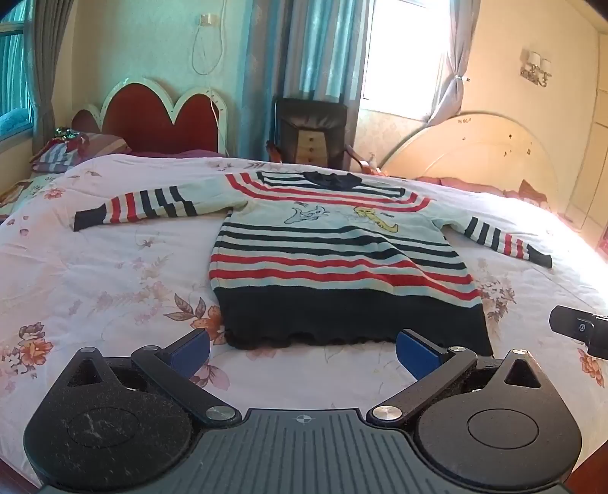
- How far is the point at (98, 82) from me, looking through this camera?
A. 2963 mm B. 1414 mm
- B
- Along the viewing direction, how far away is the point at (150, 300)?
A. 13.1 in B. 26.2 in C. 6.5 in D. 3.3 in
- A
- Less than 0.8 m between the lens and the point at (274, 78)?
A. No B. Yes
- A
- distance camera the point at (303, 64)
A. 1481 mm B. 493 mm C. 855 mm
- A
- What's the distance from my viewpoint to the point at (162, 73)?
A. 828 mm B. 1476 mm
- B
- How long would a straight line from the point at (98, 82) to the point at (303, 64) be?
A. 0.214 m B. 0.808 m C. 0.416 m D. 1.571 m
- D
